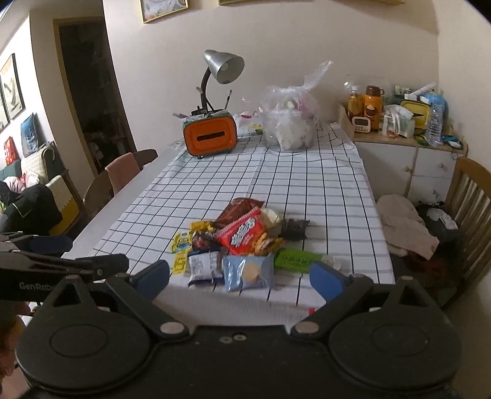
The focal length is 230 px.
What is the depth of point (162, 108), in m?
1.18
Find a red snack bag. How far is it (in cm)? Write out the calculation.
Location: (241, 236)
Endpoints: (228, 247), (263, 224)
Span in pixels = √((263 - 228)² + (247 - 224)²) = 42 px
Physical span ≈ 7.7 cm
Depth = focal length × physical span / span in pixels = 230 × 7.7 / 42 = 42.2 cm
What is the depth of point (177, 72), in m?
1.04
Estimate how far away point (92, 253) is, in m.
0.48
